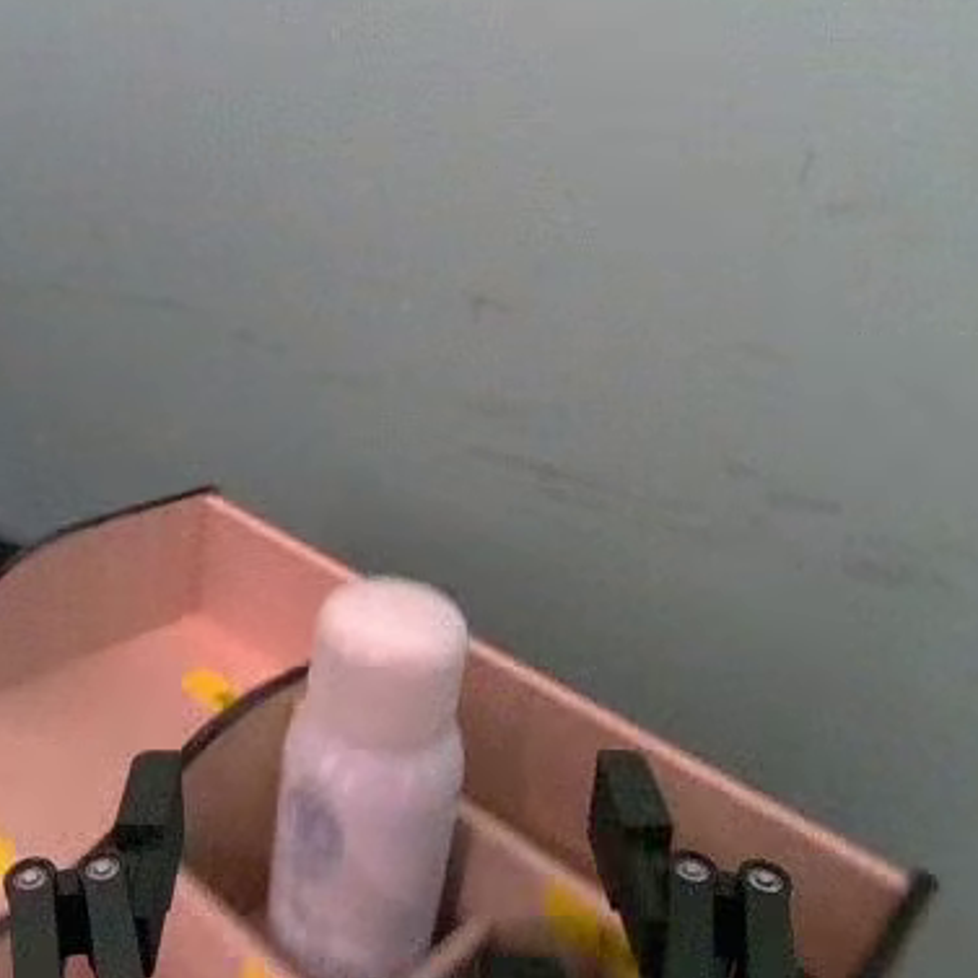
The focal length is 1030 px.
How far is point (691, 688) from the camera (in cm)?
38.9
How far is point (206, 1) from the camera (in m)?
0.441
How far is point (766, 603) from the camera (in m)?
0.362
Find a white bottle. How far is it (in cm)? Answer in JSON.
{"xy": [374, 745], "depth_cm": 22.9}
